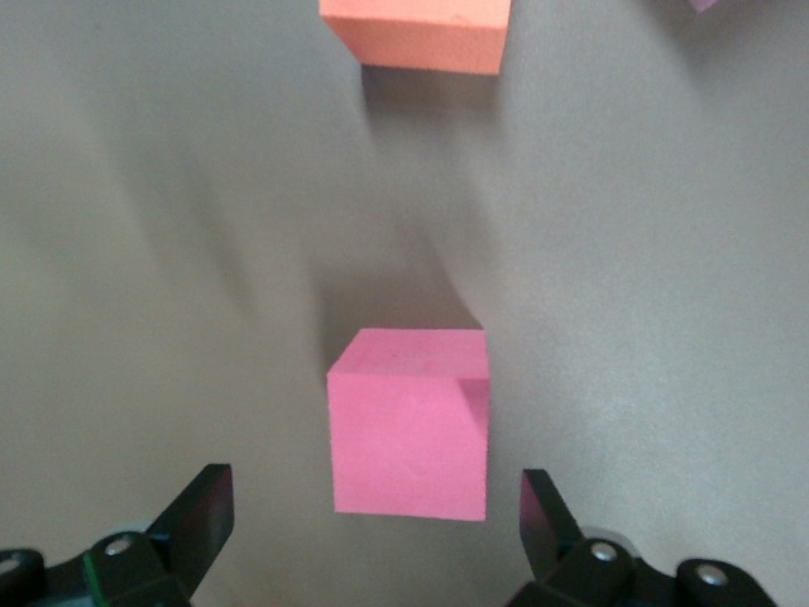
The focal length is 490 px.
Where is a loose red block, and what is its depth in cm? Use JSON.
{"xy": [407, 424], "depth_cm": 18.1}
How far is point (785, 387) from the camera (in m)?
0.218
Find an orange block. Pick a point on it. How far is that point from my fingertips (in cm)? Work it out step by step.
Where the fingertips would meet: pixel (377, 494), depth ≈ 16.4 cm
Orange block: pixel (417, 33), depth ≈ 16.1 cm
Forward = object depth - fingertip depth = 16.1 - 16.4 = -0.3 cm
Right of the fingertips ≈ 1.3 cm
Down from the fingertips ≈ -15.3 cm
Distance = sqrt(forward^2 + right^2 + down^2) = sqrt((-0.3)^2 + 1.3^2 + (-15.3)^2) = 15.4 cm
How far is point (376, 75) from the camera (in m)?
0.212
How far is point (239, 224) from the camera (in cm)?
23.5
